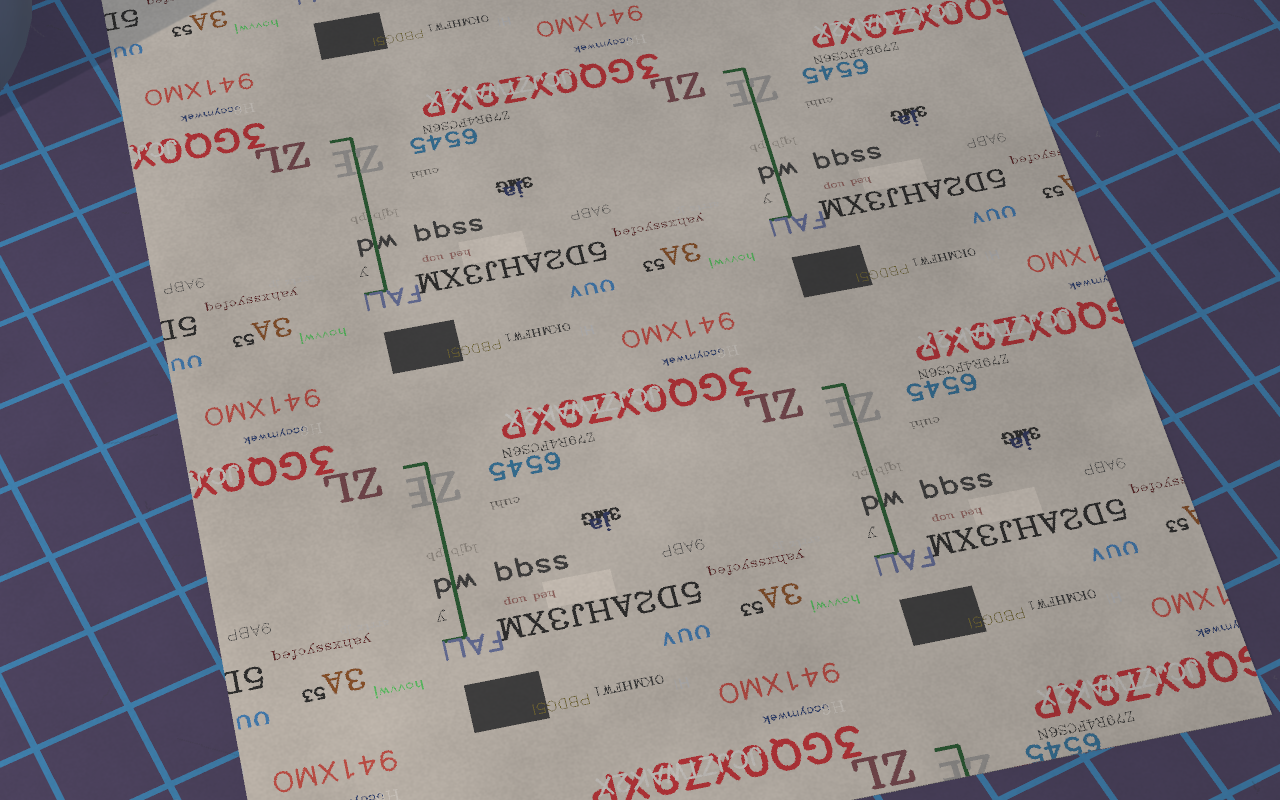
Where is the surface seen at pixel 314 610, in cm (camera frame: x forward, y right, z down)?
(75.8, -6.9, 4.5)

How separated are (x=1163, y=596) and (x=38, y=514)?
242 mm

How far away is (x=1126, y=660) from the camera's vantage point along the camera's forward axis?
0.749 metres

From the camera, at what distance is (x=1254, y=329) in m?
0.799

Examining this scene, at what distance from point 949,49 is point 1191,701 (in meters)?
0.183

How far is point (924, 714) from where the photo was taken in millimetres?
742

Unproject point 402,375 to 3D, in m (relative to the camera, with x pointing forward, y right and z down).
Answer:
(0.793, -0.053, -0.005)

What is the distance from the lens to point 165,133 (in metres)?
0.834

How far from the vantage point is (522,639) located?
0.753 metres

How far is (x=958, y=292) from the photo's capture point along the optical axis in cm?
80.5

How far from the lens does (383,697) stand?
2.446 ft

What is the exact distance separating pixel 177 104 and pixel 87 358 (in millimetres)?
75

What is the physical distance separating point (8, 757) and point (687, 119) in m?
0.221

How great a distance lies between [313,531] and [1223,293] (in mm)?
211

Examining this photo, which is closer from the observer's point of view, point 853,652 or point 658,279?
point 853,652

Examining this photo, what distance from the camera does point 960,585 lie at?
76.0 centimetres

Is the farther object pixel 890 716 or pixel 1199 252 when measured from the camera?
pixel 1199 252

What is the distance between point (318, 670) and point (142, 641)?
3.8cm

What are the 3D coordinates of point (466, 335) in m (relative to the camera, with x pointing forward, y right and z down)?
(0.799, -0.039, -0.014)

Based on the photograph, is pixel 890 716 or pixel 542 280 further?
pixel 542 280

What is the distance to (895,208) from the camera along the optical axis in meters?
0.819
